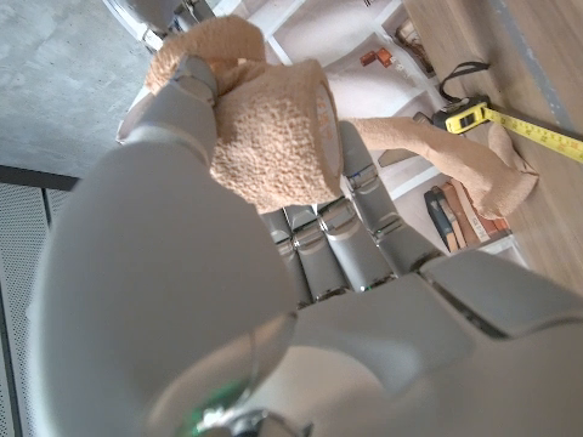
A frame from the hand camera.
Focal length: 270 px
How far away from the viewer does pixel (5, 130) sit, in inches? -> I'd say 41.0 in.
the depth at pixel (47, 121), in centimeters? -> I'd say 107.6 cm.
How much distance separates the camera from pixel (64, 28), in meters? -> Its depth is about 0.804 m.
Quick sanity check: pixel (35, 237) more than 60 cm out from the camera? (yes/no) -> Yes.
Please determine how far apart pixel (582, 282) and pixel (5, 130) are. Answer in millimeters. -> 1656 mm
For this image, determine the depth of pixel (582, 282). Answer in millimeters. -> It's about 332 mm away.
